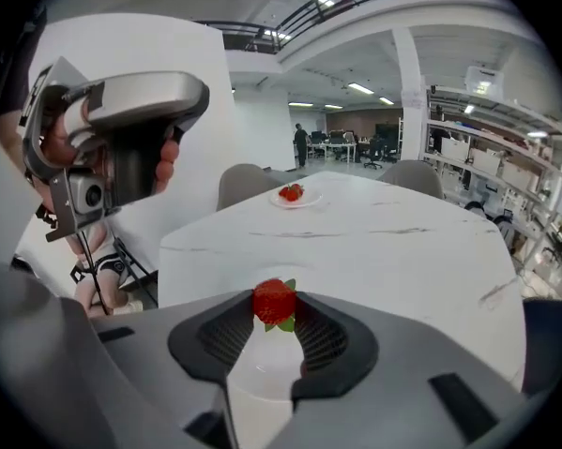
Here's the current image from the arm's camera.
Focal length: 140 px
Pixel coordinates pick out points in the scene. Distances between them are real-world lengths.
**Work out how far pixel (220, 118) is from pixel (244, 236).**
106.0 cm

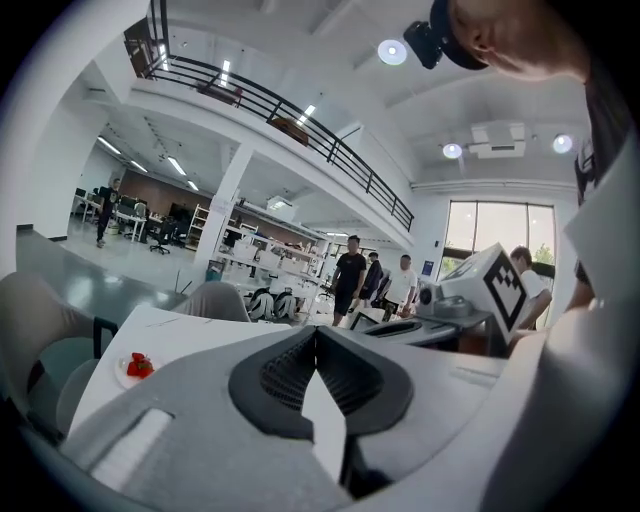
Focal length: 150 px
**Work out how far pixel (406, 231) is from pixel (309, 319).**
380.7 cm

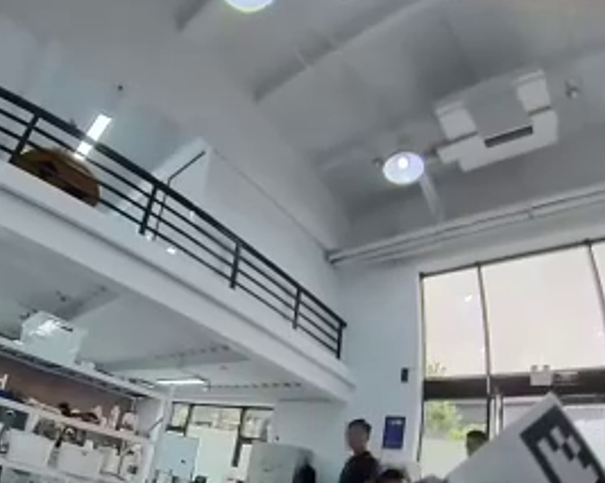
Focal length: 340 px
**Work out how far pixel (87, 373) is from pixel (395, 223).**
547.4 cm

